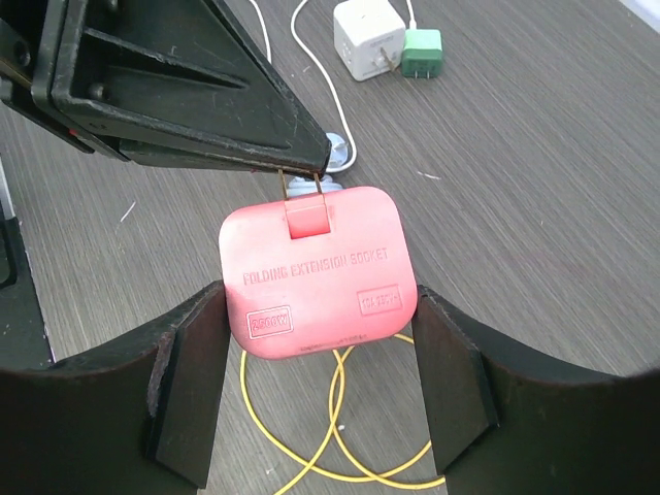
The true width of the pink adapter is 6.3 cm.
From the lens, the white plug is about 38.9 cm away.
